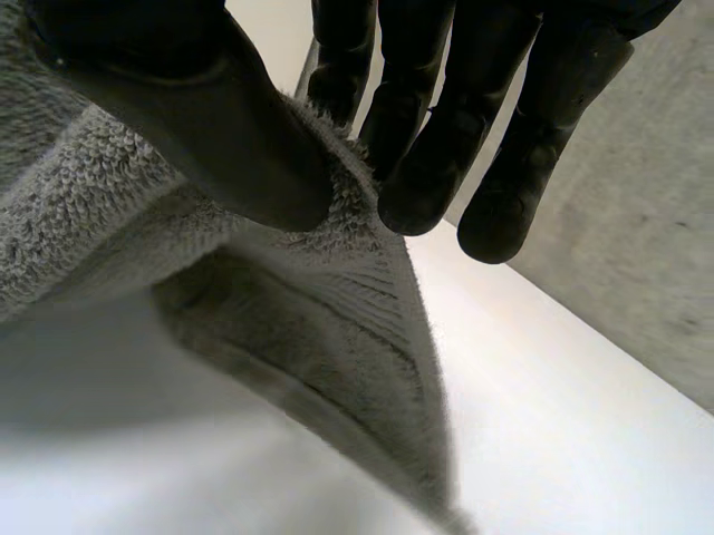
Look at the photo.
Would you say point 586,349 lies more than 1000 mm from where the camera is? No
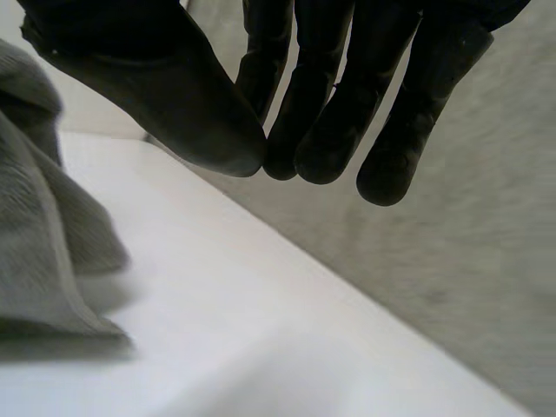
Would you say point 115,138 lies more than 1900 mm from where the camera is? No
